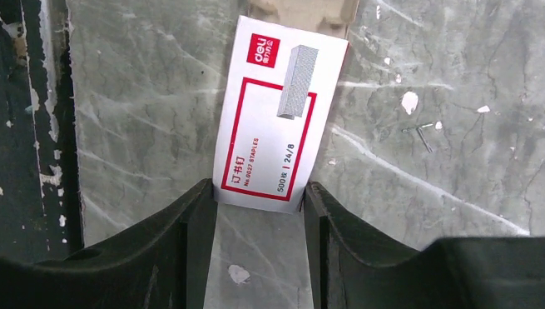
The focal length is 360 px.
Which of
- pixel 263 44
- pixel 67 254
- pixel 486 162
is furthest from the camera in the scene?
pixel 67 254

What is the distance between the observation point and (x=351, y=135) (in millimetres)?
144

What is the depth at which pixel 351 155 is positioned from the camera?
147 millimetres

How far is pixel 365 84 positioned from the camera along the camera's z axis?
5.40 inches

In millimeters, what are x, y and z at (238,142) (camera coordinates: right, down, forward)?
(-13, -4, 133)

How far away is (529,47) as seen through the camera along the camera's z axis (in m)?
0.130

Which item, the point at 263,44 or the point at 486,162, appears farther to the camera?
the point at 486,162

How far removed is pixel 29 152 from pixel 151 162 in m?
0.053

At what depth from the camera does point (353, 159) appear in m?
0.148

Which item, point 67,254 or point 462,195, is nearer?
point 462,195

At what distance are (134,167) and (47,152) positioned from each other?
1.49 inches

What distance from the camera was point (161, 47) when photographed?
137 mm

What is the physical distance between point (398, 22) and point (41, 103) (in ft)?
0.473

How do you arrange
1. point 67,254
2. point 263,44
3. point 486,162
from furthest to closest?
1. point 67,254
2. point 486,162
3. point 263,44

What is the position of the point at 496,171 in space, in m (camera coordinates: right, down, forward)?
(0.091, 0.007, 0.146)

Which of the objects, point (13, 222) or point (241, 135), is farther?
point (13, 222)

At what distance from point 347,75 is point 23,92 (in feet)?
0.426

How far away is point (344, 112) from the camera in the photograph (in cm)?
14.1

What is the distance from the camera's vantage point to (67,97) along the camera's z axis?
5.73 inches

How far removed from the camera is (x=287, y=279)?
6.64 inches

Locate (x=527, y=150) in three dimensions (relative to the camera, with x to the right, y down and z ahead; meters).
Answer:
(0.102, -0.002, 0.142)

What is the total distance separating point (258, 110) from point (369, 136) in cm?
4.7
